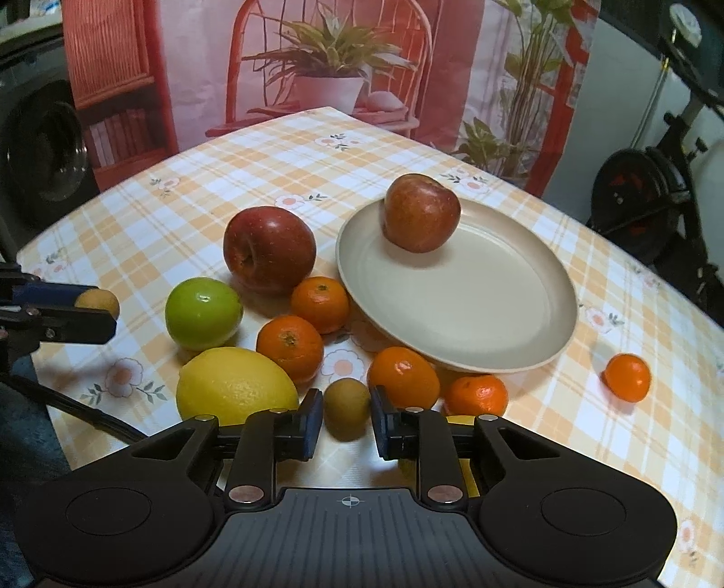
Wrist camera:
(1) What's the camera's distance to the surface at (188,73)? Tell me briefly.
Solution: I'd estimate 46.3 cm.
(2) What's the 3D distance the surface at (131,275) to the surface at (313,129)? Tell me briefly.
Solution: Around 37.0 cm.
(3) Guess how far the surface at (329,73) is from the lens. Tell me briefly.
Solution: That's 54.3 cm.
(4) The surface at (131,275) — depth? Tell me briefly.
Solution: I'd say 24.9 cm.
(5) The surface at (496,335) is how far from the camera? Tell me briefly.
Solution: It's about 22.5 cm away.
(6) Distance of the surface at (349,278) from camera < 10 cm? Reply YES or NO.
Solution: NO
(7) Estimate, in the real 3D scene, the distance from the surface at (329,73) to the surface at (349,278). Tell me briefly.
Solution: Roughly 55.3 cm in a straight line.
(8) What's the distance to the surface at (288,135) from the camera position? Tell me briefly.
Solution: Maybe 45.5 cm.
